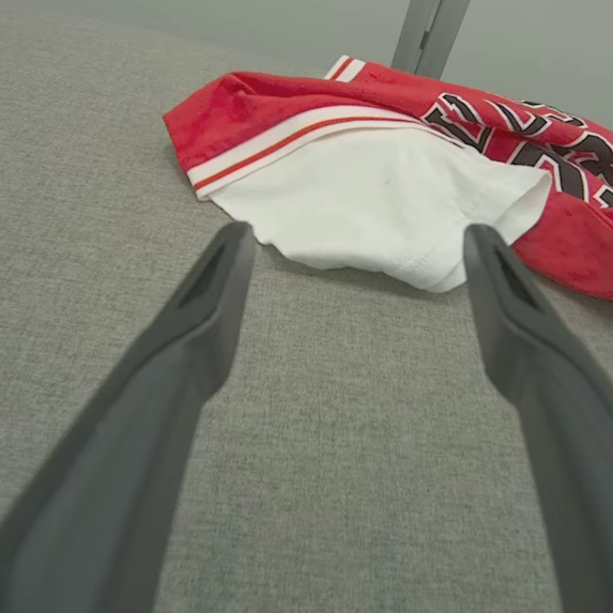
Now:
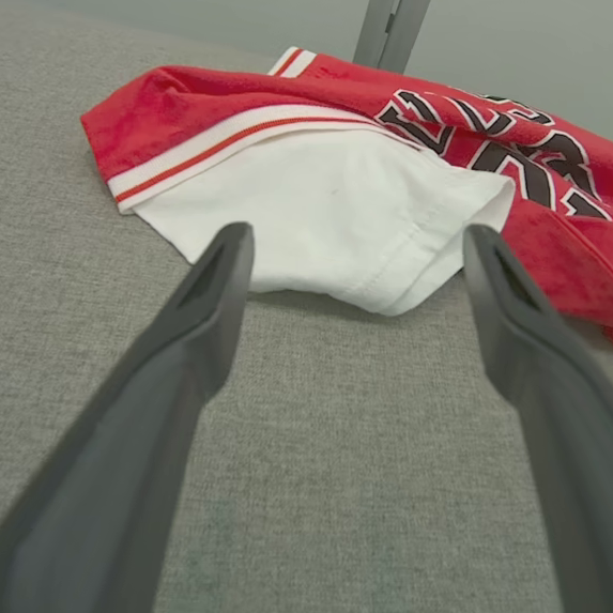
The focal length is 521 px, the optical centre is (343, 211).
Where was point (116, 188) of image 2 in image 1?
[194, 178]
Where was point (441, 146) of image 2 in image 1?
[481, 144]
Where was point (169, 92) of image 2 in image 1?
[239, 94]
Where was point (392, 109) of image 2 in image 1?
[436, 111]
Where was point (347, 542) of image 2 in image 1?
[405, 479]
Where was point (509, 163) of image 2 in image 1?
[545, 160]
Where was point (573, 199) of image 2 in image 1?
[605, 195]
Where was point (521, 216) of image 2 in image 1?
[557, 207]
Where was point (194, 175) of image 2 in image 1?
[261, 167]
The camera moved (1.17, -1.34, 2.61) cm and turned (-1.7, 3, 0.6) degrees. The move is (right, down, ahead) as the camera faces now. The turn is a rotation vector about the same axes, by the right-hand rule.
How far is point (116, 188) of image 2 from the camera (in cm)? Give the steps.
Same point in image 1: (194, 178)
Lens distortion: small
Without the rotation = (194, 178) rotated by (1.7, -3, -0.6) degrees = (163, 164)
Disparity in x = 163 - 116 = 47 px
Pixels from centre = 163 - 343 = -180 px
Depth = (focal length × move right - pixels from centre × move ahead) / disparity = (521 × 1.17 - (-180) × 2.61) / 47 = (609.57 - (-469.8)) / 47 = 1079.37 / 47 = 23.0 cm
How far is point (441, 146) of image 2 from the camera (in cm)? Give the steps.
Same point in image 1: (481, 144)
Lens distortion: small
Without the rotation = (481, 144) rotated by (1.7, -3, -0.6) degrees = (452, 128)
Disparity in y = 128 - 146 = -18 px
Pixels from centre = 128 - 211 = -83 px
Depth = (focal length × move down - pixels from centre × move ahead) / disparity = (521 × (-1.34) - (-83) × 2.61) / (-18) = (-698.14 - (-216.63)) / (-18) = -481.51 / (-18) = 26.8 cm
